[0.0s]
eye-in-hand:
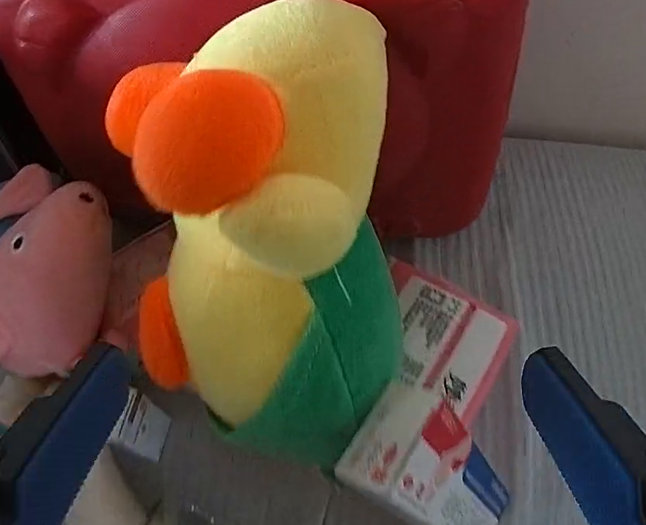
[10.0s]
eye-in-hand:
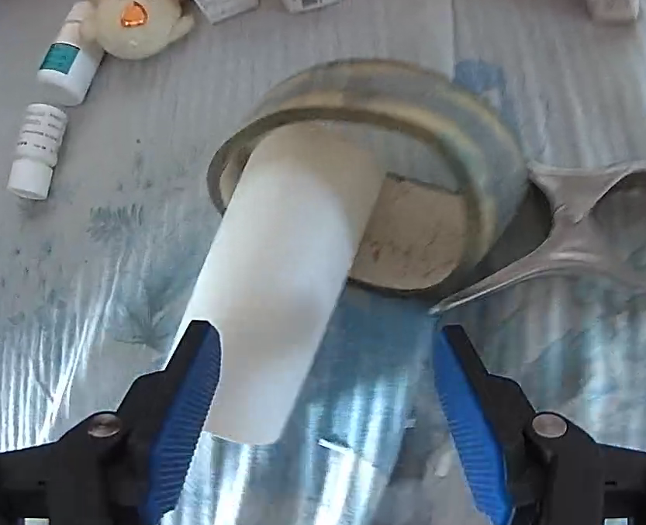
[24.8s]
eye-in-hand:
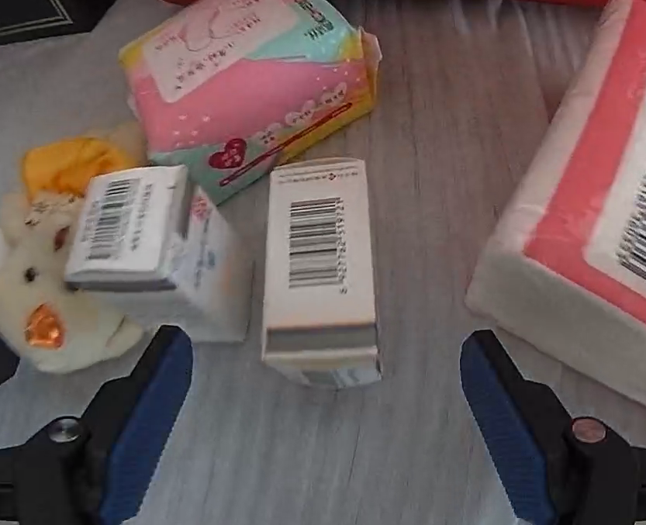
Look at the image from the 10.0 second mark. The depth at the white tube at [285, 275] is 13.3cm.
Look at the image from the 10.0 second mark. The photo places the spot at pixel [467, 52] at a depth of 18.2cm.
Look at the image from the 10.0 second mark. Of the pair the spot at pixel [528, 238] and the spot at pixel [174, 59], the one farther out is the spot at pixel [174, 59].
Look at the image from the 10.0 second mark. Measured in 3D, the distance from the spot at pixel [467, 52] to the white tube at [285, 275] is 12.7cm.
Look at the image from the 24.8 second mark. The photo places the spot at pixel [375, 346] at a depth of 11.5cm.
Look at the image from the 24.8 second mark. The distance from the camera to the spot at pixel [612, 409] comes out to 12.0cm.
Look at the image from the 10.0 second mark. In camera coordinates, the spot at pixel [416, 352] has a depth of 16.0cm.
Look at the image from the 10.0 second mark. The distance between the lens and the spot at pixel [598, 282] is 14.8cm.
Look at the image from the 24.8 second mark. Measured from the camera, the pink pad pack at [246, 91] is 14.1cm away.
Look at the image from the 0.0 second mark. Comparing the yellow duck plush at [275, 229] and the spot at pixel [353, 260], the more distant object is the spot at pixel [353, 260].
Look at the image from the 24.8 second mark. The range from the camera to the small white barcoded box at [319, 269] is 12.5cm.
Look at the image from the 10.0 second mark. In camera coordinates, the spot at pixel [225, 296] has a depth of 13.4cm.
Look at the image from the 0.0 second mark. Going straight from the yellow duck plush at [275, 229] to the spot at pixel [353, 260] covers 4.1cm.
